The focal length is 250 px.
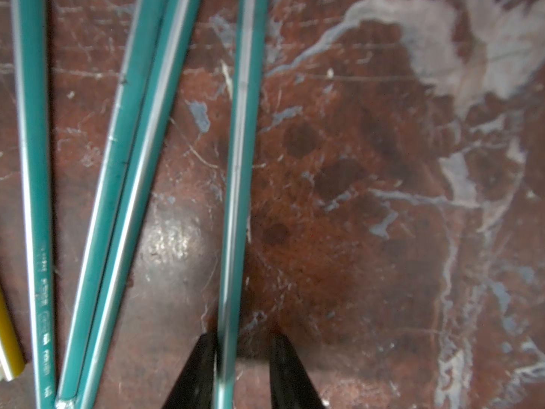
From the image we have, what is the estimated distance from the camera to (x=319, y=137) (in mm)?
76

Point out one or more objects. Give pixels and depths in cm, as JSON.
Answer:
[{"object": "marble tabletop", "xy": [396, 206], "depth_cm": 8.3}, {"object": "single teal pencil", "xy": [236, 168], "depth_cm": 7.6}]

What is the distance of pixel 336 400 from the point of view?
108 millimetres

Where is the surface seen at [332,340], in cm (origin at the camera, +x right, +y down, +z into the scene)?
(2.1, 4.7, 9.8)

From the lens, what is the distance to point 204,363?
0.249 feet

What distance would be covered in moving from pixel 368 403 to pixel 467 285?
0.189 ft

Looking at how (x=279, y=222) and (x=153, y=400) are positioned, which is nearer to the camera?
(x=279, y=222)

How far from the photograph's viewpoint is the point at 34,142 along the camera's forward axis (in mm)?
68

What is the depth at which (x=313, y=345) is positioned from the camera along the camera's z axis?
0.325 feet

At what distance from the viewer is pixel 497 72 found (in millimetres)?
73

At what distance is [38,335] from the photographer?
0.088 m

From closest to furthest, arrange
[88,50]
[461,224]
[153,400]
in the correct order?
1. [88,50]
2. [461,224]
3. [153,400]

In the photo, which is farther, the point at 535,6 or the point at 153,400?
the point at 153,400

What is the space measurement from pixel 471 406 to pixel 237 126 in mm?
131

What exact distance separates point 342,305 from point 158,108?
0.085 metres

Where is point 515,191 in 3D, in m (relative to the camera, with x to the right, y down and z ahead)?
(0.069, -0.004, 0.083)

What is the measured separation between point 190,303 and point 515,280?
0.108 m

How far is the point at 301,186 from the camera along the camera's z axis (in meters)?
0.080
